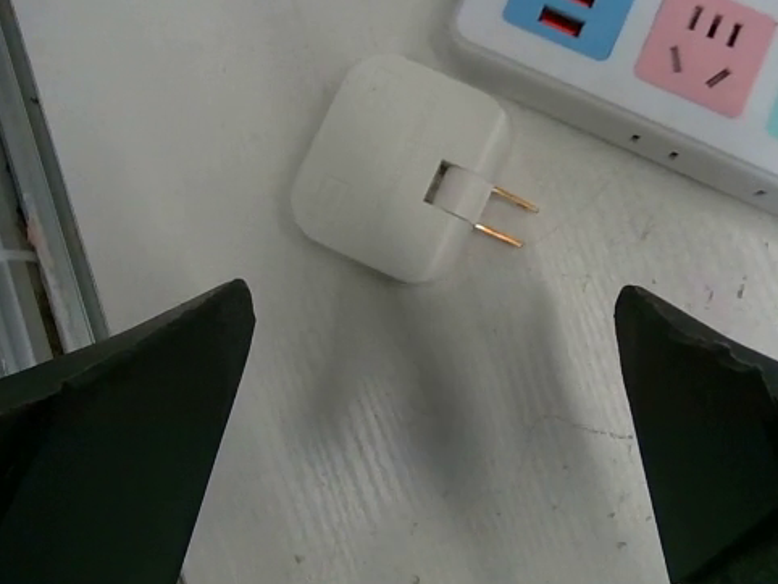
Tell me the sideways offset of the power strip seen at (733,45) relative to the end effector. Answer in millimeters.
right 87 millimeters
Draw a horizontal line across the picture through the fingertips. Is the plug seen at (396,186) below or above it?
above
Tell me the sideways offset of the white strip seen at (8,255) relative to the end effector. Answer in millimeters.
left 146 millimeters
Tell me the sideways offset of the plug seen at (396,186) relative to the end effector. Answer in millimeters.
left 14 millimeters
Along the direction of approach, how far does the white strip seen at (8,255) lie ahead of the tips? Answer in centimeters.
4.4 centimeters
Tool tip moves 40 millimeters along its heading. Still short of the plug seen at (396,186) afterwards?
yes
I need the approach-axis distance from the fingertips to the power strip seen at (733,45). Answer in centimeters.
7.8 centimeters
